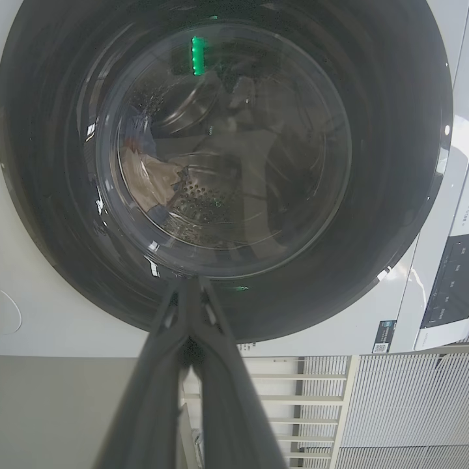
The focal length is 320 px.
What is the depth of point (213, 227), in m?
0.44
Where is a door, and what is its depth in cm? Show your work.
Pixel: (42, 196)
Edge pixels: (2, 171), (434, 171)
Apparent size = 434 - 2 = 432 px
True size ≈ 47.6 cm
Distance = focal length · true size / apparent size = 320 · 47.6 / 432 = 35.3 cm
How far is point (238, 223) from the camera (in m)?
0.43
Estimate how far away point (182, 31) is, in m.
0.32
